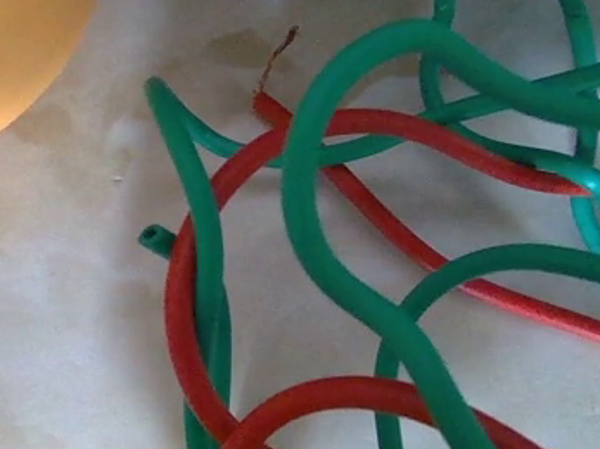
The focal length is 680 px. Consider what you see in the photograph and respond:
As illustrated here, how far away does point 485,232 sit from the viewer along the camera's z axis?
0.115 m

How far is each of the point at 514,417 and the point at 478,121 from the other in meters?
0.048

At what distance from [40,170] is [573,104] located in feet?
0.254

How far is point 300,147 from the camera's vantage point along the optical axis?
0.068 meters

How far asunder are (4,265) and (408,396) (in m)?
0.067

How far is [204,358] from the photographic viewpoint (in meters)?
0.079

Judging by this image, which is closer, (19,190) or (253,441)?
(253,441)

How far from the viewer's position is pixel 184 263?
3.14 inches

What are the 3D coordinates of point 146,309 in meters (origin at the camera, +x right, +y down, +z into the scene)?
(-0.024, 0.013, 0.103)

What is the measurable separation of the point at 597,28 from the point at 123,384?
0.334ft

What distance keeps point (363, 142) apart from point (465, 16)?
0.111ft

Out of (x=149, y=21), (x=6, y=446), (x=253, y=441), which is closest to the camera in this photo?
(x=253, y=441)

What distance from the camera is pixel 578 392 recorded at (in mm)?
109

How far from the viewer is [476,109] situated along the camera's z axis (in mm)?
115

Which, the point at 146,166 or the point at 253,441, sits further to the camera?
the point at 146,166

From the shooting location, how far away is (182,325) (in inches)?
3.06

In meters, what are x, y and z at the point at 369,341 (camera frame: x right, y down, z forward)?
(0.010, 0.018, 0.107)

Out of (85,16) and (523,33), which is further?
(523,33)

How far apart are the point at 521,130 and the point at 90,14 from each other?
76 mm

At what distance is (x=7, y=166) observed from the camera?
0.351ft

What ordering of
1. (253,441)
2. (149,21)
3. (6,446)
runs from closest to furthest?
(253,441) → (6,446) → (149,21)

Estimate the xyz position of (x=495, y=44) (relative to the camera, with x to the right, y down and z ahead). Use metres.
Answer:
(0.033, -0.031, 0.125)

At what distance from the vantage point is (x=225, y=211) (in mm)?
110
